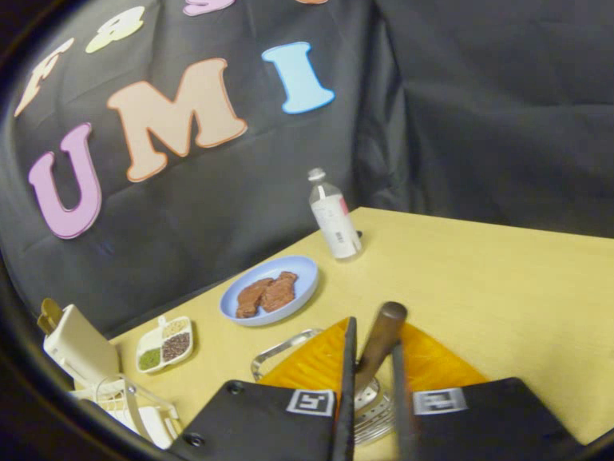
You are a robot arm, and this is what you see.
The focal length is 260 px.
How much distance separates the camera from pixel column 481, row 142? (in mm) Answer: 682 mm
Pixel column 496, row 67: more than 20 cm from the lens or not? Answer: yes
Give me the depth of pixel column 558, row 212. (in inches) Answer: 21.3 in
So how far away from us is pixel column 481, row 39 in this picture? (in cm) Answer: 46.6 cm
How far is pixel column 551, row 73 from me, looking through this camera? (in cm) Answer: 34.7 cm
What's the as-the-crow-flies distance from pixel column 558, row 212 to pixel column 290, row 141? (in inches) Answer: 35.8 in
